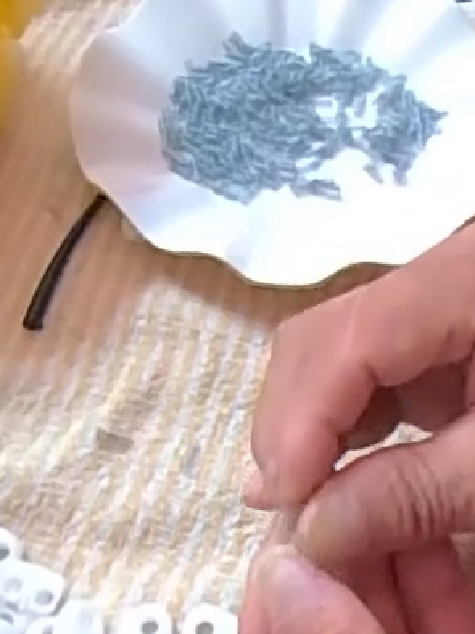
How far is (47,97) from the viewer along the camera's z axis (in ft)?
1.456

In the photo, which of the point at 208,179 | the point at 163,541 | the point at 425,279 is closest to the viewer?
the point at 425,279

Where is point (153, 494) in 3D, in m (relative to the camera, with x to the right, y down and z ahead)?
(-0.027, 0.056, 0.331)

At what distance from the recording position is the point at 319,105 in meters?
0.430

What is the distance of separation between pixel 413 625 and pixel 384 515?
3.7 cm

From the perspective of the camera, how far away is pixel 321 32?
45.2cm

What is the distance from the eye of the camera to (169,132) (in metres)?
0.416

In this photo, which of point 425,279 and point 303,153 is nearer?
point 425,279

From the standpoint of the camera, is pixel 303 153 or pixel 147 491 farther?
pixel 303 153

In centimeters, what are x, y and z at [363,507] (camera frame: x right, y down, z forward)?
(3.0, 4.5, 25.0)

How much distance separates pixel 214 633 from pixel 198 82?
23.3cm

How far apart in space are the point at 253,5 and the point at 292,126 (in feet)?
0.252

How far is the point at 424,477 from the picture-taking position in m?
0.249

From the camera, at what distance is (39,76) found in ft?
1.469

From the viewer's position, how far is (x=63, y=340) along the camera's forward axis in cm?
37.0

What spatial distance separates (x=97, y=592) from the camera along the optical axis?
32.1 cm

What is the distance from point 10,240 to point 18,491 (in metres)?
0.112

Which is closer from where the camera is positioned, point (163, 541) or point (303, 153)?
point (163, 541)

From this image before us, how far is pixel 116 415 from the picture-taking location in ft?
1.137

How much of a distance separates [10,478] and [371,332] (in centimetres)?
14.5

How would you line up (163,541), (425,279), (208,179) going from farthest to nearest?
1. (208,179)
2. (163,541)
3. (425,279)

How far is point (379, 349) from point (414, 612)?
0.236 feet

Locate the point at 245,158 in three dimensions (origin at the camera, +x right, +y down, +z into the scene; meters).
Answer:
(0.003, -0.066, 0.412)
